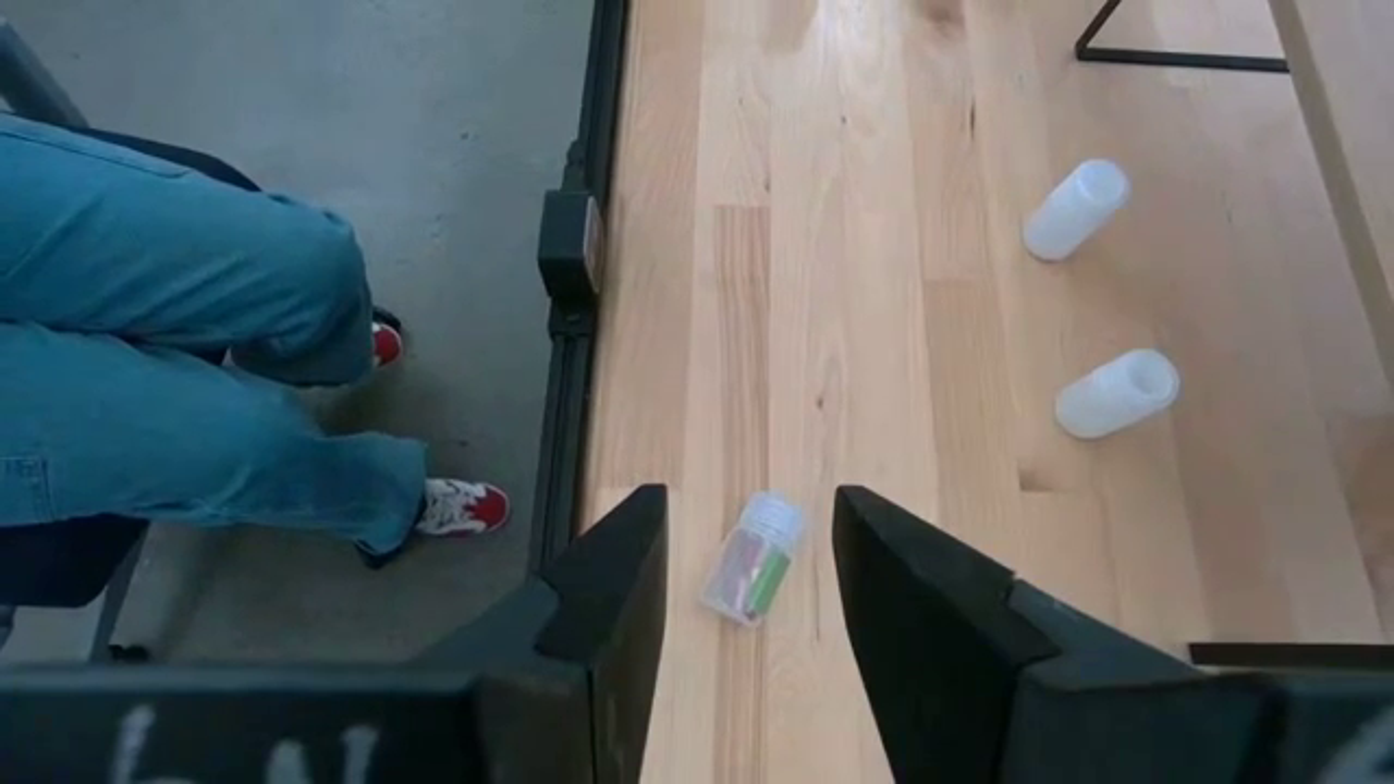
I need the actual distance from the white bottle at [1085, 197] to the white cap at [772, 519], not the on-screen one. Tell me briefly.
Estimated: 24.8 centimeters.
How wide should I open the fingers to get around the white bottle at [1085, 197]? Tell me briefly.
Probably around 3.3 centimeters.
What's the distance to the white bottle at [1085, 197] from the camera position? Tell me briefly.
I'd estimate 38.8 centimeters.
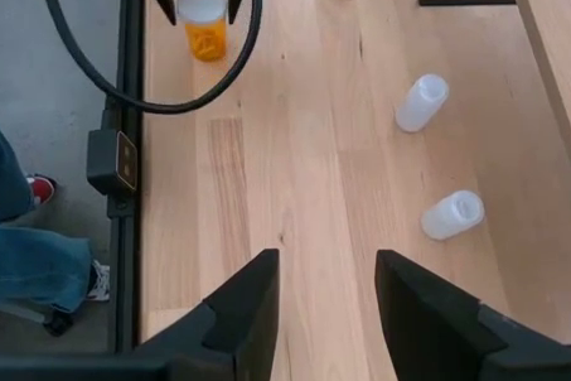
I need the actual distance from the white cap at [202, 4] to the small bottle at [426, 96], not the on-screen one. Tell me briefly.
Estimated: 22.2 centimeters.
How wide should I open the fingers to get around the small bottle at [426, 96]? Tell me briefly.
Probably around 3.1 centimeters.
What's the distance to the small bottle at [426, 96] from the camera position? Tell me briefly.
I'd estimate 37.5 centimeters.
